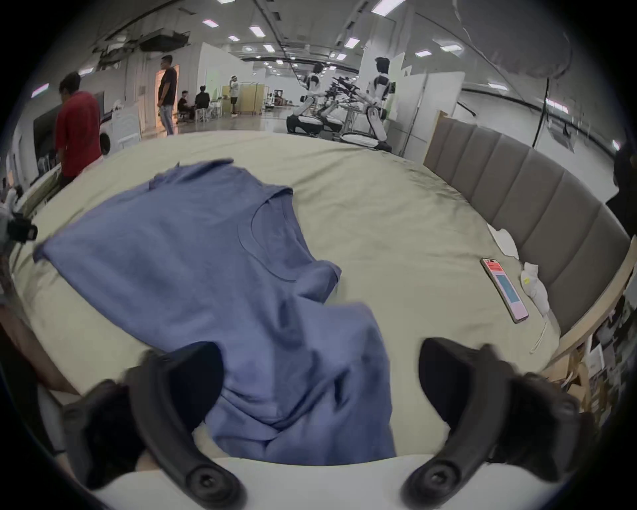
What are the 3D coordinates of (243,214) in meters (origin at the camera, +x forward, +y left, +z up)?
(0.275, 0.116, 0.063)

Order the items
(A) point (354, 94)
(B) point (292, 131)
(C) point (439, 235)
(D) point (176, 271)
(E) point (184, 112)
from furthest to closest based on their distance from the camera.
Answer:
(E) point (184, 112) > (B) point (292, 131) > (A) point (354, 94) > (C) point (439, 235) > (D) point (176, 271)

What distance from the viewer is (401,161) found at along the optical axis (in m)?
0.874

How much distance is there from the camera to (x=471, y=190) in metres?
0.597

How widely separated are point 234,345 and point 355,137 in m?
2.717

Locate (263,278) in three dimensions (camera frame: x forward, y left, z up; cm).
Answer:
(19.9, 5.9, -2.5)

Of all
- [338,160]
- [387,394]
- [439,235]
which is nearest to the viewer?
[387,394]

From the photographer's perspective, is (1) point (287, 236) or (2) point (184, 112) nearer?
(1) point (287, 236)

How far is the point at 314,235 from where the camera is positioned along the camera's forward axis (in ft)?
0.930

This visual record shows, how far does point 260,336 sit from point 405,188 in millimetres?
580

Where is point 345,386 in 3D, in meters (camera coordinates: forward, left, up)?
(0.131, -0.022, -0.109)

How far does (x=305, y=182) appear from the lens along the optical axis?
0.421 m

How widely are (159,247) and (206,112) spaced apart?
7022 mm

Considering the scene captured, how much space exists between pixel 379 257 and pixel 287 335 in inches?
7.22

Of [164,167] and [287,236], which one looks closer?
[287,236]

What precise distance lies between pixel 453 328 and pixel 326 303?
0.595 feet

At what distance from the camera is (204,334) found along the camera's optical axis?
0.145 metres

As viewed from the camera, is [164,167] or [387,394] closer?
[387,394]

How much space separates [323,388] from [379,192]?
457mm

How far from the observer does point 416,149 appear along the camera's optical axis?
249.1 cm

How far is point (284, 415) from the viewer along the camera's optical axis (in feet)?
0.367

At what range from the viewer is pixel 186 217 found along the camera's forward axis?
0.254 metres

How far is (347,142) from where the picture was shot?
7.340 feet
